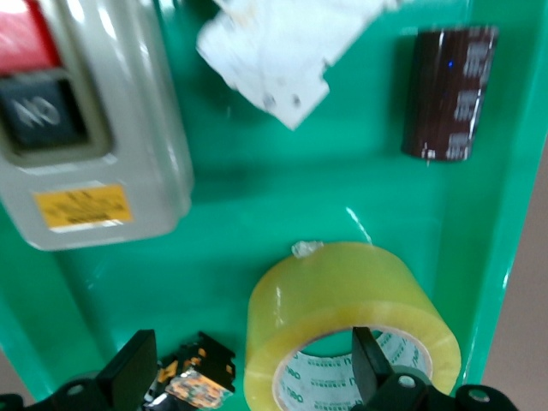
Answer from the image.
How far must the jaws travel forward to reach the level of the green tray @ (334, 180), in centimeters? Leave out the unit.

1.0

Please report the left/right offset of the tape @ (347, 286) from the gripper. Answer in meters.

0.043 to the right

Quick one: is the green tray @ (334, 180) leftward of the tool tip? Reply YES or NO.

NO

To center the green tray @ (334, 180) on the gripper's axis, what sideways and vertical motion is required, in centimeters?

3.9 to the right, 7.6 up

